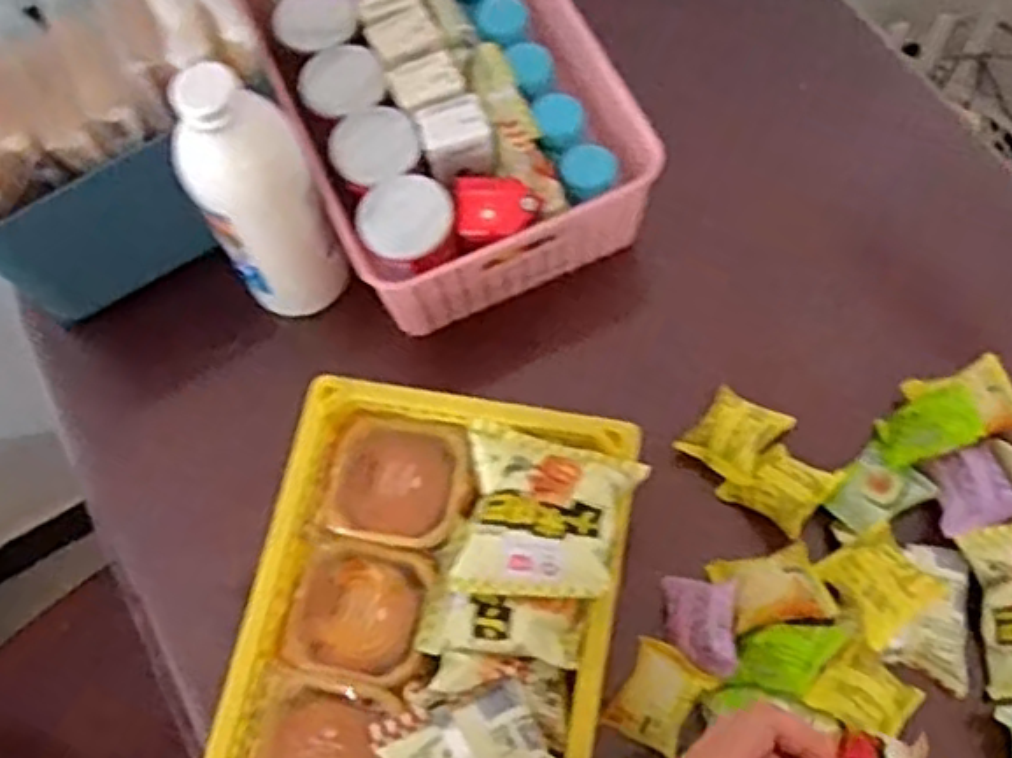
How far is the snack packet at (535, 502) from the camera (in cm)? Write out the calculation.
Edge pixels: (468, 443), (649, 470)
Real size ≈ 11.5 cm
Size in pixels = √((649 − 468)² + (470 − 443)²) = 183 px
Focal length ≈ 990 px
Distance from the camera = focal length × real size / size in pixels = 990 × 11.5 / 183 = 62.2 cm
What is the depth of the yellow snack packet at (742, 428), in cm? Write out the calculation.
Edge pixels: (674, 446), (796, 421)
Real size ≈ 9.1 cm
Size in pixels = √((796 − 674)² + (446 − 421)²) = 125 px
Distance from the camera = focal length × real size / size in pixels = 990 × 9.1 / 125 = 72.1 cm
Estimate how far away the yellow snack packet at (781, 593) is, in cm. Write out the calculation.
Edge pixels: (735, 630), (839, 606)
Real size ≈ 7.3 cm
Size in pixels = √((839 − 735)² + (630 − 606)²) = 107 px
Distance from the camera = focal length × real size / size in pixels = 990 × 7.3 / 107 = 67.5 cm
